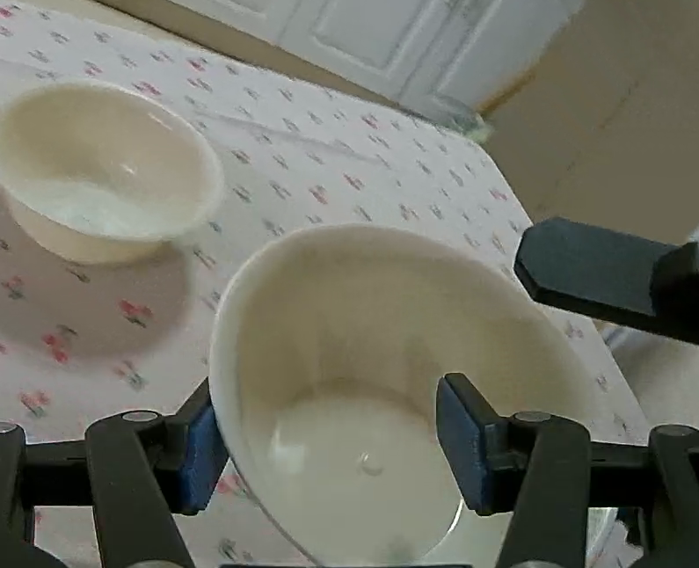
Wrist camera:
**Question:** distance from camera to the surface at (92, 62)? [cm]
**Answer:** 30 cm

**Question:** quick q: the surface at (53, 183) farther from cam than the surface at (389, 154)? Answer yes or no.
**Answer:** no

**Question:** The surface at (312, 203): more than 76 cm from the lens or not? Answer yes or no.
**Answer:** no

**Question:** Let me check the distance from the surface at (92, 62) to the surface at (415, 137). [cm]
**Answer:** 22 cm

